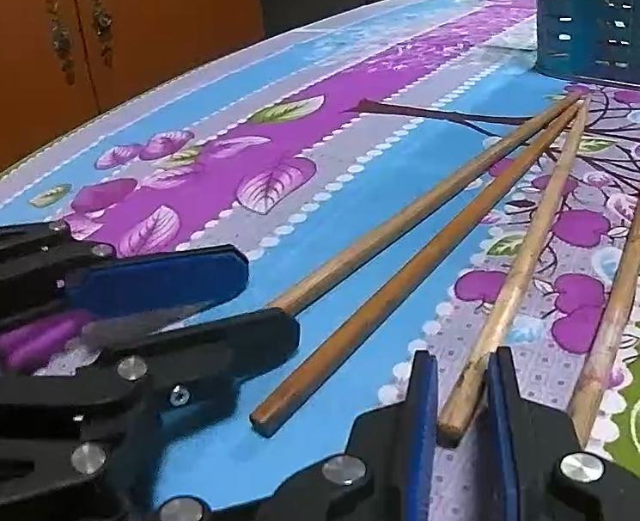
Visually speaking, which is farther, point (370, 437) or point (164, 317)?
point (164, 317)

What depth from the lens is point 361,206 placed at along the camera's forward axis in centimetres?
21.3

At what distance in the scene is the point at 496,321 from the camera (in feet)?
0.45

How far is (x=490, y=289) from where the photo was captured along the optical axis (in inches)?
6.16

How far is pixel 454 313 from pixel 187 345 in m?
0.08

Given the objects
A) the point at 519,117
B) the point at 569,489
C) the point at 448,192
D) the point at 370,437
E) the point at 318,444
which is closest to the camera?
the point at 569,489

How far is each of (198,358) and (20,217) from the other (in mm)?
232

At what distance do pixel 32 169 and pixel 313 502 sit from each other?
14.85 inches

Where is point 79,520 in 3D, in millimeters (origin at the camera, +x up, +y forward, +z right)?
(-47, 83, -48)

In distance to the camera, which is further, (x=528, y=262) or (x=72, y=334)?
(x=72, y=334)

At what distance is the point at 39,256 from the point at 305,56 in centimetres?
36.8

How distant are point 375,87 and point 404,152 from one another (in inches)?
4.56

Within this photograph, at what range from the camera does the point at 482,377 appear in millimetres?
124

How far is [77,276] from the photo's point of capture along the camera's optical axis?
0.493ft

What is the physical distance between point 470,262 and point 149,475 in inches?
4.70

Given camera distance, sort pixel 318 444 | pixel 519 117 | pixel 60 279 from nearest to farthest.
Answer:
pixel 318 444
pixel 60 279
pixel 519 117

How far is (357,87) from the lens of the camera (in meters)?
0.35

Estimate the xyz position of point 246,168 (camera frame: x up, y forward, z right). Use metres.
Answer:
(0.046, 0.267, -0.039)

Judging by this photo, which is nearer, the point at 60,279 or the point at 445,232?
the point at 60,279

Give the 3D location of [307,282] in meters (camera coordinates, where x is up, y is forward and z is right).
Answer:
(-0.007, 0.172, -0.004)

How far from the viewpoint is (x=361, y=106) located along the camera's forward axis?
1.039 feet

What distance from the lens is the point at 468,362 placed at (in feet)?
0.43

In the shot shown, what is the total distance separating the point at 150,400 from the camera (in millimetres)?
112
